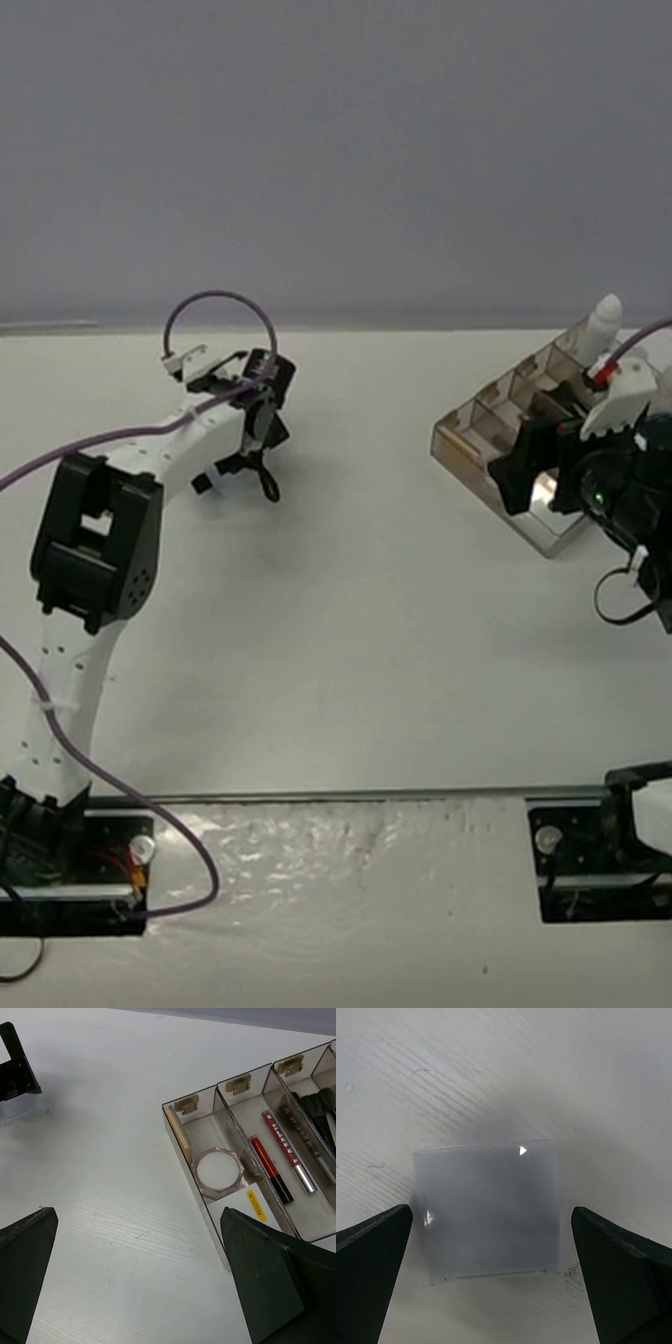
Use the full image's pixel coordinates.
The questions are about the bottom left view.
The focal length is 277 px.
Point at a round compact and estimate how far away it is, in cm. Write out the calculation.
Pixel: (218, 1170)
Edge pixels: (207, 1150), (229, 1193)
Size in the image = √((229 − 207)² + (1193 − 1150)²) = 48 px
Actual size ≈ 6.5 cm
Distance from the camera = focal length × actual size ÷ size in the image = 277 × 6.5 ÷ 48 = 37.5 cm
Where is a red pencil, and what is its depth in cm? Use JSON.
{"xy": [272, 1170], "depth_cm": 36.7}
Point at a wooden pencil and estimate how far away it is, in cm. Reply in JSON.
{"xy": [177, 1130], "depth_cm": 35.1}
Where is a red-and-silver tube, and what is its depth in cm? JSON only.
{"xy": [290, 1151], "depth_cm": 36.9}
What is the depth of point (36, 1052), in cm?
54.4
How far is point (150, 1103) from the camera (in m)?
0.454
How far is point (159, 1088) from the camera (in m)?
0.462
